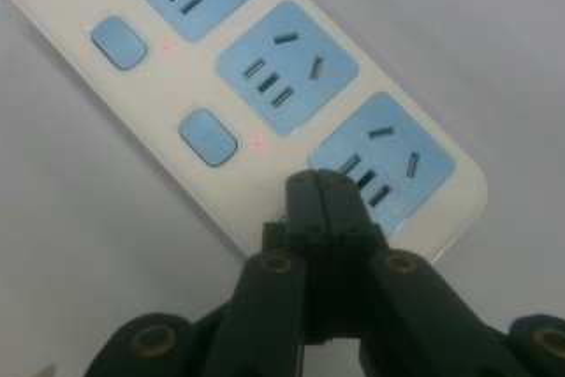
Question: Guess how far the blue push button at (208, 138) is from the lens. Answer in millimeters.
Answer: I'd estimate 118 mm.

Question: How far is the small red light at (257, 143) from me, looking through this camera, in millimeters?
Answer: Maybe 118 mm.

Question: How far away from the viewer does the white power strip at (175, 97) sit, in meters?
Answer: Roughly 0.12 m from the viewpoint.

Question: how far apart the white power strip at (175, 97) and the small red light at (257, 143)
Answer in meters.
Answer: 0.03 m or so.

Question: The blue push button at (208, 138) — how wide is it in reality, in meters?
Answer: Just about 0.01 m.

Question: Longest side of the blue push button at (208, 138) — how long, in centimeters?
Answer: It comes to about 2 cm.

